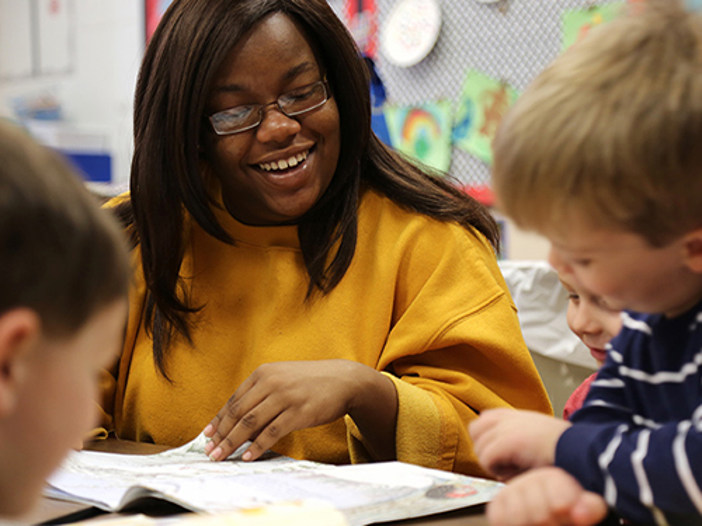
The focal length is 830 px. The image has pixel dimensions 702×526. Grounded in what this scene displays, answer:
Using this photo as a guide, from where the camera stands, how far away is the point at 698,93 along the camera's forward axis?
1.62ft

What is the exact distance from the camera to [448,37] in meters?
2.14

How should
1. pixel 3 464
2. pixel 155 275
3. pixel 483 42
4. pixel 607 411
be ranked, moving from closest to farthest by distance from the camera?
pixel 3 464 < pixel 607 411 < pixel 155 275 < pixel 483 42

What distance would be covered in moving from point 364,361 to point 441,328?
0.12 meters

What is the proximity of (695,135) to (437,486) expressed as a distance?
360 millimetres

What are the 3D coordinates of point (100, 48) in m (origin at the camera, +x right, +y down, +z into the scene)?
(-0.99, -0.85, 3.30)

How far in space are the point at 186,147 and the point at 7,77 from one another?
3.02m

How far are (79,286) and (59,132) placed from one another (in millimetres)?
2904

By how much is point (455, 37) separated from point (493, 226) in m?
1.10

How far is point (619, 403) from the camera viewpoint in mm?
608

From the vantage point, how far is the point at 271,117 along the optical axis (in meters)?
1.05

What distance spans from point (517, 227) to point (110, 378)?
2.40 feet

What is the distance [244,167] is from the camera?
3.62 feet

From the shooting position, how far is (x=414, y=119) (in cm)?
226

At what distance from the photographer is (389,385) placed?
2.95 ft

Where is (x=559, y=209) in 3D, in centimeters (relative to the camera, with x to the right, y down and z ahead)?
(14, -3, 53)

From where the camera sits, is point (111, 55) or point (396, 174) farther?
point (111, 55)

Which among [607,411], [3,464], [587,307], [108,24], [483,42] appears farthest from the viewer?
[108,24]

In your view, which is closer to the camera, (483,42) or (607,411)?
(607,411)

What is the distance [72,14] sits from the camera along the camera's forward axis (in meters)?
3.39

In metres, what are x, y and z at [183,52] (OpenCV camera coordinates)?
(-0.21, -0.26, 1.03)

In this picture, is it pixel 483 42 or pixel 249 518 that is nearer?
pixel 249 518

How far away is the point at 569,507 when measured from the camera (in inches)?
20.5
